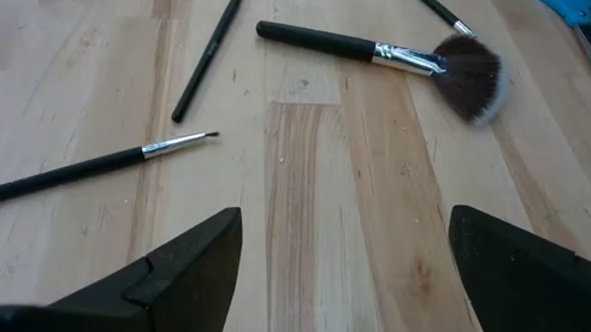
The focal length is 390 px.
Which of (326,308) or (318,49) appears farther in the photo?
(318,49)

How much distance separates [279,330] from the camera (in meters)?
0.148

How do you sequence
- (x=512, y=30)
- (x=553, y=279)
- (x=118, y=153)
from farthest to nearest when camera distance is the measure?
(x=512, y=30), (x=118, y=153), (x=553, y=279)

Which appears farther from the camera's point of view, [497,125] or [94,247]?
[497,125]

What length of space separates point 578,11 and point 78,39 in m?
0.341

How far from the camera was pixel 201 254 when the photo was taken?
78mm

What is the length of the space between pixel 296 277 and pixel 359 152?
7.1 centimetres

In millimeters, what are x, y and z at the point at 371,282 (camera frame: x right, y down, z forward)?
(31, 48, 161)

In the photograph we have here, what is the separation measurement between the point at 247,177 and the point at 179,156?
33 millimetres

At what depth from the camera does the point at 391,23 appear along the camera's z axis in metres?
0.253

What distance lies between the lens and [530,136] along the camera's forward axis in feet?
0.702

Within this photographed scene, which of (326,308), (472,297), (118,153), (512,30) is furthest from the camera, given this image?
(512,30)

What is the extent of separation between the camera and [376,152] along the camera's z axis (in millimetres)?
197

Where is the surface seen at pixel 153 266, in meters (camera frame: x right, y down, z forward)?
(-0.026, 0.018, 0.072)

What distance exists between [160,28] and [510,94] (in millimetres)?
214

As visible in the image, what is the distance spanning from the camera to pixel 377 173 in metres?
0.190

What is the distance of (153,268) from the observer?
0.232ft

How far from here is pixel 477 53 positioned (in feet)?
0.745

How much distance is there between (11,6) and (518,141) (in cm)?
29.6

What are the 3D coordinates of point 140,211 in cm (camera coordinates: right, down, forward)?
(-6.5, 1.9, 16.8)

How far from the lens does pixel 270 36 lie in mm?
229

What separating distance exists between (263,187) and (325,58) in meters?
0.094
